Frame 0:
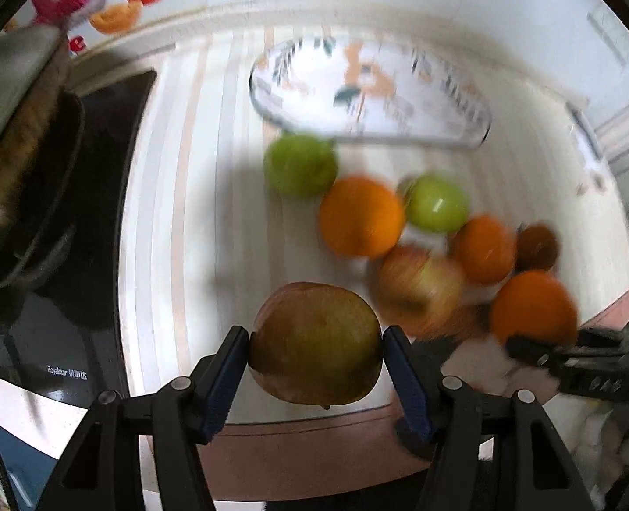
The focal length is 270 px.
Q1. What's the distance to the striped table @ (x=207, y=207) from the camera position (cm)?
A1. Roughly 22.4 centimetres.

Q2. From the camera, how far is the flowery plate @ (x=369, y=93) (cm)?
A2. Roughly 26.0 centimetres.

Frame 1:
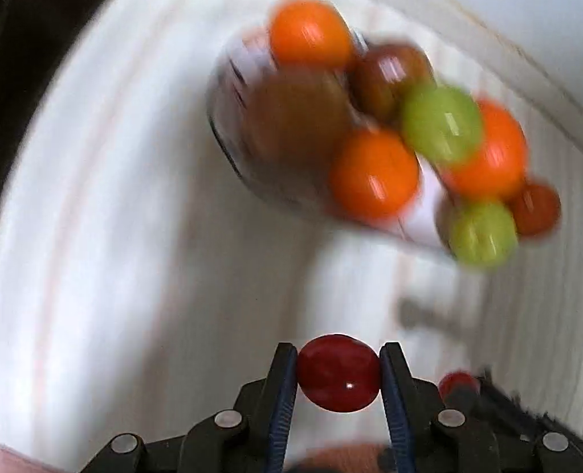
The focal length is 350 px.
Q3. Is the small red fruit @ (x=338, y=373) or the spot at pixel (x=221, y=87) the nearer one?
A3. The small red fruit @ (x=338, y=373).

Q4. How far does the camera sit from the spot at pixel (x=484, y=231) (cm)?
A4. Roughly 21.1 centimetres.

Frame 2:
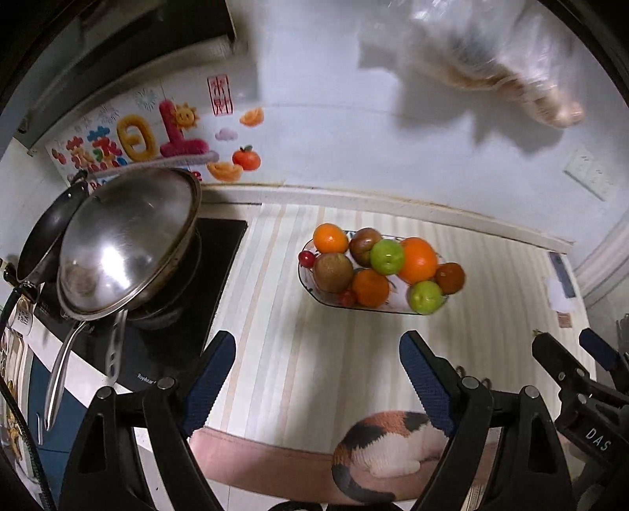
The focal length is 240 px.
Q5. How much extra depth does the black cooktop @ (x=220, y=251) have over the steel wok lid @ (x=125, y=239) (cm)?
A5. Roughly 20.0 centimetres.

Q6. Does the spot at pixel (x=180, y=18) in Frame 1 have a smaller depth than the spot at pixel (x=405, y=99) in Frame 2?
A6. Yes.

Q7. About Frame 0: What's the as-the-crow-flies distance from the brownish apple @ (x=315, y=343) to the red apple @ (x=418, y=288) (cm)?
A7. Roughly 10.2 centimetres.

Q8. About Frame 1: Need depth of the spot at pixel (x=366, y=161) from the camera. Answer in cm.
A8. Roughly 20.2 centimetres.

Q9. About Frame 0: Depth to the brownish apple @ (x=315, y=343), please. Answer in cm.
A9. Roughly 9.9 centimetres.

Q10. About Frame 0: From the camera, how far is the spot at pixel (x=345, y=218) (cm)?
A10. Roughly 18.5 centimetres.

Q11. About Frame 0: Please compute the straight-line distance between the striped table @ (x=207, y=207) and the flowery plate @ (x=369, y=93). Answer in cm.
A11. Roughly 21.4 centimetres.

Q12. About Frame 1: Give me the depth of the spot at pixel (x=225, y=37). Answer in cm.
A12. Roughly 24.4 centimetres.

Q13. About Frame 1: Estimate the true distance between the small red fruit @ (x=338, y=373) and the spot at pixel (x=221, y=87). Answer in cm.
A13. Roughly 18.8 centimetres.

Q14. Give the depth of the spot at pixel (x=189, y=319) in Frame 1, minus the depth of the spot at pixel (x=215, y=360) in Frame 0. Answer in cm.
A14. 13.1 centimetres.

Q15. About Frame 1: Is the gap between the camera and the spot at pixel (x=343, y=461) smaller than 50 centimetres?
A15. Yes.

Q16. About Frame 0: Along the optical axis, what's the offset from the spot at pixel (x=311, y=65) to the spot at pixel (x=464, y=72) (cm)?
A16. Roughly 4.9 centimetres.

